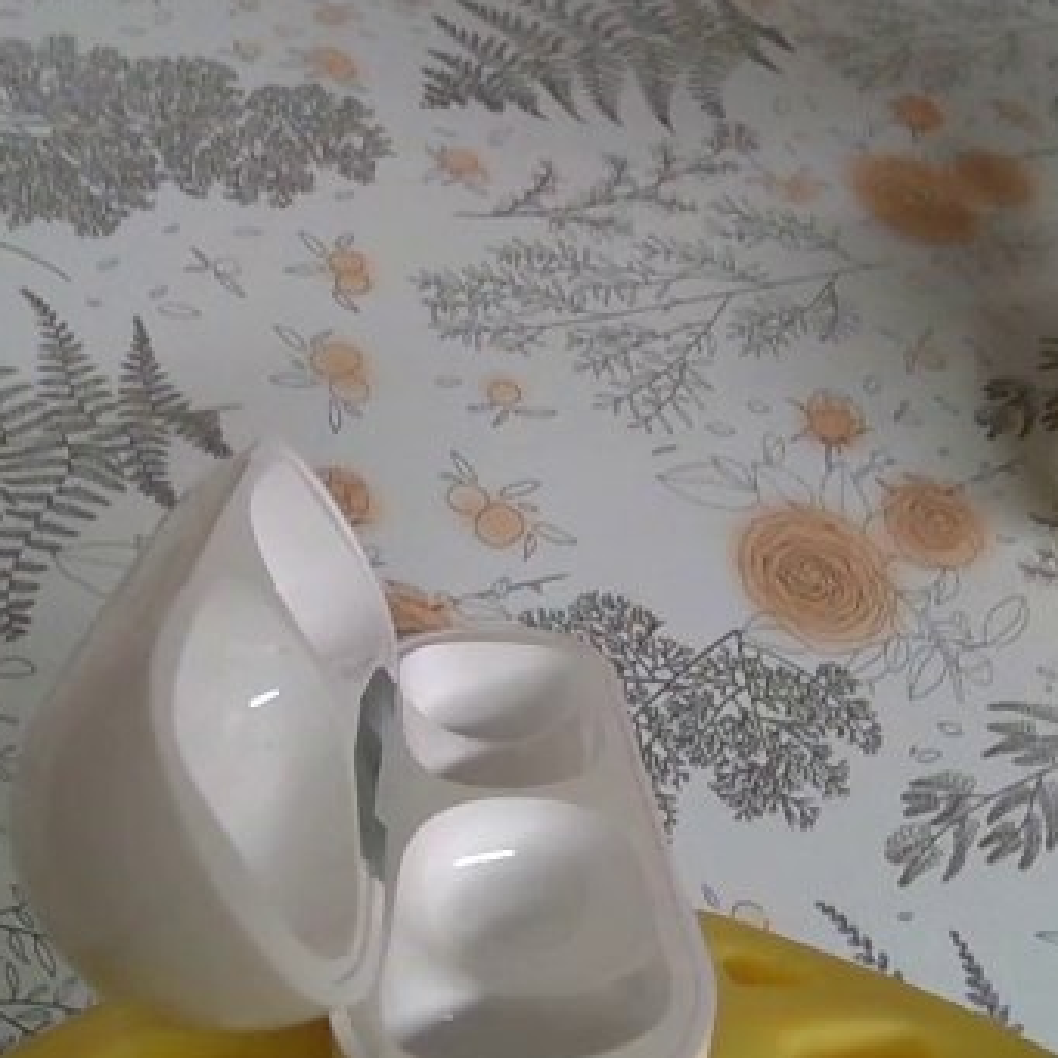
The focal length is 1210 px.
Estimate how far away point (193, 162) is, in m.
0.338
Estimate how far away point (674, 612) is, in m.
0.276
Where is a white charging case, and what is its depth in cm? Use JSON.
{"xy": [460, 892], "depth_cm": 7.6}
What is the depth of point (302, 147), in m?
0.352
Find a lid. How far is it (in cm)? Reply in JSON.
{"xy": [190, 780], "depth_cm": 5.9}
